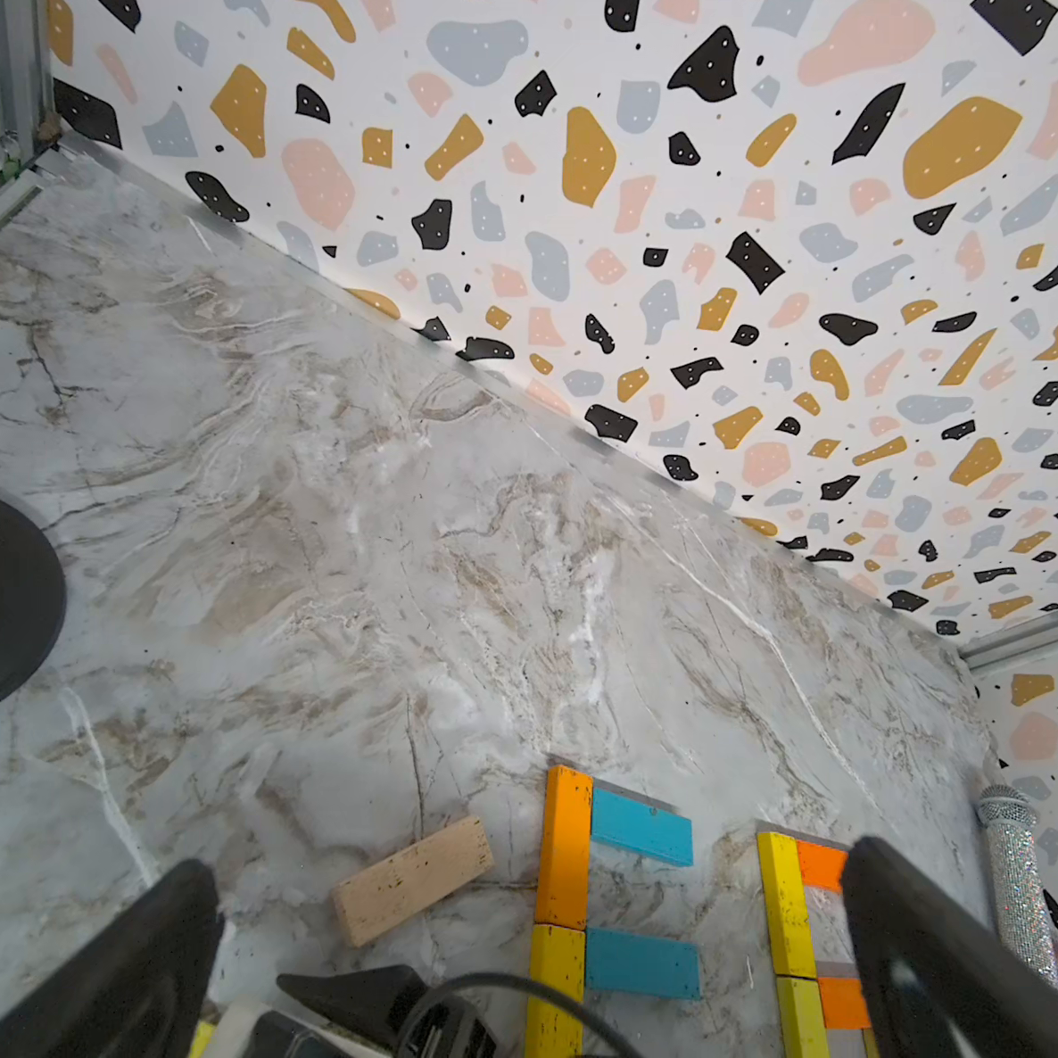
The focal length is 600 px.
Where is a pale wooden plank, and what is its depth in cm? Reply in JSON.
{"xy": [412, 876], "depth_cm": 32.7}
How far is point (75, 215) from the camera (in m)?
0.412
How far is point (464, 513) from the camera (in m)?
0.476
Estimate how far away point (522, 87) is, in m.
0.412
